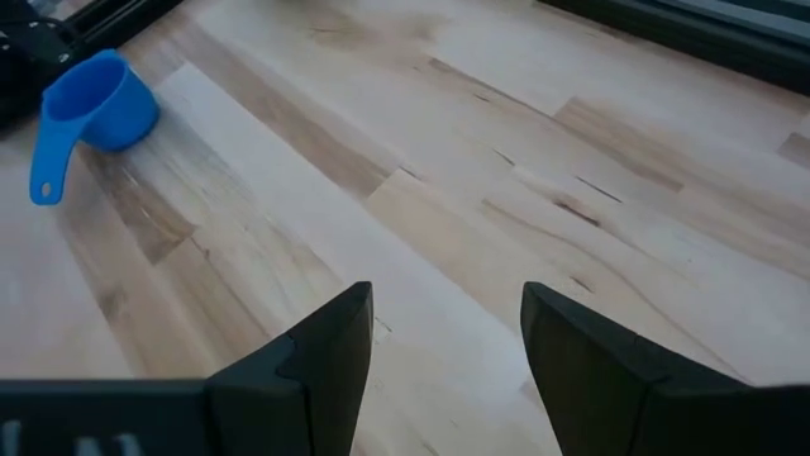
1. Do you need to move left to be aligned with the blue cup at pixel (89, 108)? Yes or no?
Yes
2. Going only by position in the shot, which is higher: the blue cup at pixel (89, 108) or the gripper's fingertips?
The blue cup at pixel (89, 108).
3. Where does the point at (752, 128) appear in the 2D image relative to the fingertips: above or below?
Above.
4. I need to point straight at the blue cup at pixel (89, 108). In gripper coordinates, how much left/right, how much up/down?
28.6 cm left and 3.3 cm up.
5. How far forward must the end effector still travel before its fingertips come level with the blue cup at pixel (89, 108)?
Approx. 26.6 cm.
